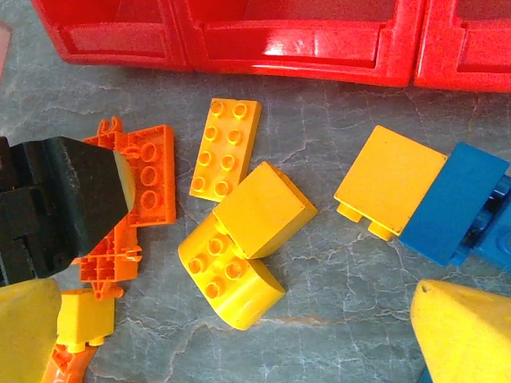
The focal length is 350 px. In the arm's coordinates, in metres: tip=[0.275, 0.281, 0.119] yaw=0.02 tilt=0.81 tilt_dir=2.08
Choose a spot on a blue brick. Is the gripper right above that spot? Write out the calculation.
Blue brick: at (471, 177)
Where the gripper would land: (324, 274)
Gap right in the image ≈ 0.068 m
Gap up in the image ≈ 0.040 m
Image right, in the arm's axes = (cos(yaw), sin(yaw)) = (cos(0.02), sin(0.02)) = (1.000, 0.020)
Image up, in the arm's axes = (-sin(yaw), cos(yaw)) = (-0.020, 1.000)
Move = gap right × image right + gap up × image up = 0.068 × (1.000, 0.020) + 0.040 × (-0.020, 1.000) = (0.067, 0.041) m
New position = tip + move = (0.275, 0.281) + (0.067, 0.041) = (0.342, 0.322) m
Distance to move = √(0.067² + 0.041²) = 0.079 m
Lined up (within 0.02 m)? 0.079 ≥ 0.02, so no
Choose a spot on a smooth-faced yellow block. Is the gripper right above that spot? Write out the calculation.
Smooth-faced yellow block: at (86, 318)
Where the gripper would land: (324, 274)
Gap right in the image ≈ -0.141 m
Gap up in the image ≈ -0.027 m
Image right, in the arm's axes = (cos(yaw), sin(yaw)) = (cos(0.02), sin(0.02)) = (1.000, 0.020)
Image up, in the arm's axes = (-sin(yaw), cos(yaw)) = (-0.020, 1.000)
Move = gap right × image right + gap up × image up = -0.141 × (1.000, 0.020) + (-0.027) × (-0.020, 1.000) = (-0.140, -0.030) m
New position = tip + move = (0.275, 0.281) + (-0.140, -0.030) = (0.135, 0.251) m
Distance to move = √((-0.140)² + (-0.030)²) = 0.143 m
Lined up (within 0.02 m)? 0.143 ≥ 0.02, so no
